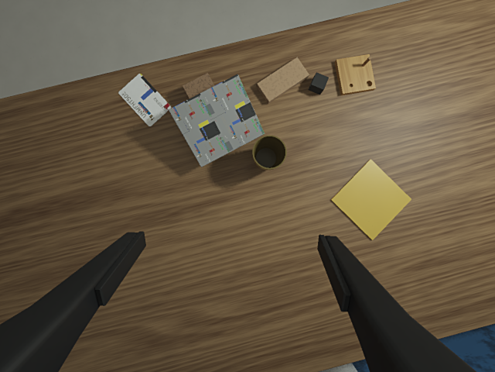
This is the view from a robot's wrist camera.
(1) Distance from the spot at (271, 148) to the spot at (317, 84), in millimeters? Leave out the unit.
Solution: 136
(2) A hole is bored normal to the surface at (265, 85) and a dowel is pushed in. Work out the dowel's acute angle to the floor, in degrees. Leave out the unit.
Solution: 90
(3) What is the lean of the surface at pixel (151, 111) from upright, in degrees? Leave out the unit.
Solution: 90
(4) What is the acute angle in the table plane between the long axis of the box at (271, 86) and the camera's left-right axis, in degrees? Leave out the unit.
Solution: 34
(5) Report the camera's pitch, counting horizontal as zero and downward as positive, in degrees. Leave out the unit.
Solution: 88
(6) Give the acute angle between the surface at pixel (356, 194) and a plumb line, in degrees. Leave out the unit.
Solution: 90
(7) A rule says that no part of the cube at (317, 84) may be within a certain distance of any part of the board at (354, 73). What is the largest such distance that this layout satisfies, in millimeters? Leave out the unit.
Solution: 25
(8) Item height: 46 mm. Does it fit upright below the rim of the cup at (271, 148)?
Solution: Yes.
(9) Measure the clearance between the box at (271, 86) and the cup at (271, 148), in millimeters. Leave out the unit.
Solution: 77
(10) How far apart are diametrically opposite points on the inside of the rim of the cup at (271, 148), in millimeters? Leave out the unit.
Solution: 50
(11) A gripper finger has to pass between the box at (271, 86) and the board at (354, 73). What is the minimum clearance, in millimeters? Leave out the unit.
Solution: 54
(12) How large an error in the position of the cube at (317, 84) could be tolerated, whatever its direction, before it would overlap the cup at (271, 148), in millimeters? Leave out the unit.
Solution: 124
